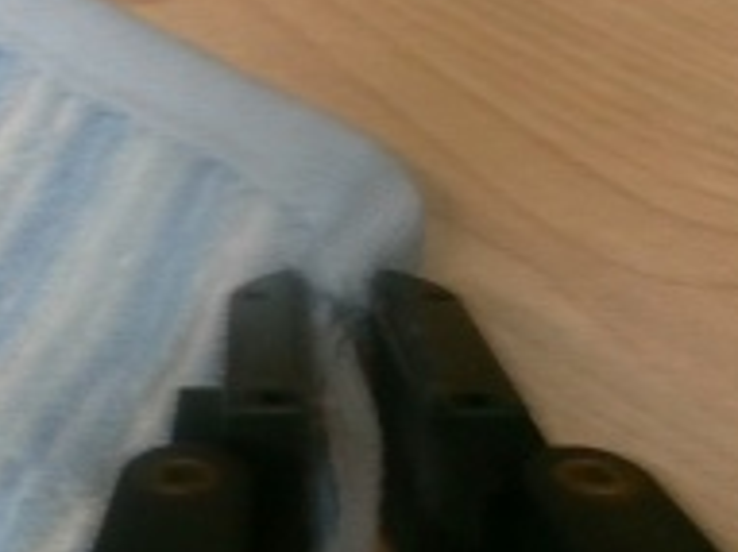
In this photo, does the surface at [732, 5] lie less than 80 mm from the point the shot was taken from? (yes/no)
No

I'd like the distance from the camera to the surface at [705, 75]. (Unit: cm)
13.0 cm

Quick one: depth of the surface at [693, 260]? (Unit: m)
0.124 m

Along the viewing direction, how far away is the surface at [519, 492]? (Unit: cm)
7.3 cm

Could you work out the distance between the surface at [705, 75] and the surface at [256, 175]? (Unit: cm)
7.1 cm

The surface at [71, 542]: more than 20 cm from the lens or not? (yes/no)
No

